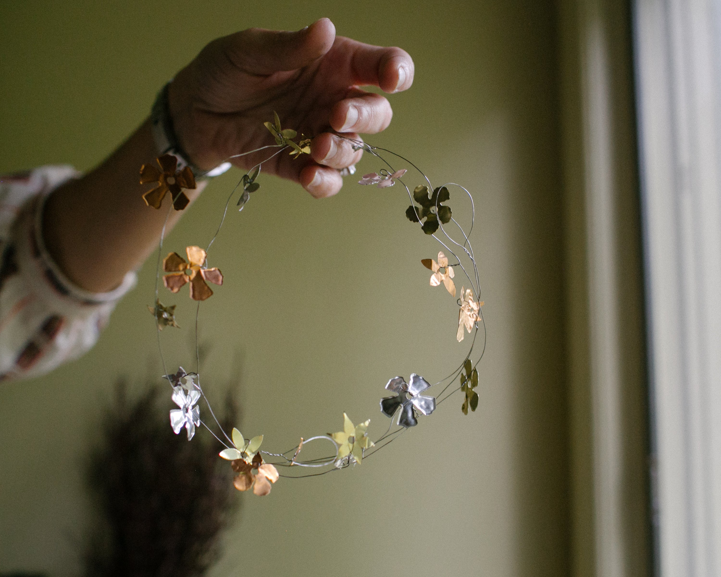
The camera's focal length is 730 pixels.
**Question:** depth of the metallic flower garland at column 402, row 391
In cm, please. Answer in a sentence.
**Answer:** The metallic flower garland at column 402, row 391 appears at a camera distance of 40 centimeters.

**Question:** Need depth of the point at column 487, row 394 from the camera. In cm, please. Answer in a sentence.
**Answer:** The estimated depth of the point at column 487, row 394 from the camera is 61 centimeters.

**Question:** I'd like the distance from the camera to the point at column 225, row 67. In cm, please. Answer in a sentence.
**Answer:** The distance from the camera to the point at column 225, row 67 is 50 centimeters.

**Question:** How much distance separates the camera from the point at column 318, row 95? In cm, please. Answer in a sentence.
**Answer:** The point at column 318, row 95 has a depth from the camera of 51 centimeters.

**Question:** camera to the point at column 122, row 258 distance pls
In cm, please. Answer in a sentence.
**Answer:** The camera sees the point at column 122, row 258 at a depth of 60 centimeters.

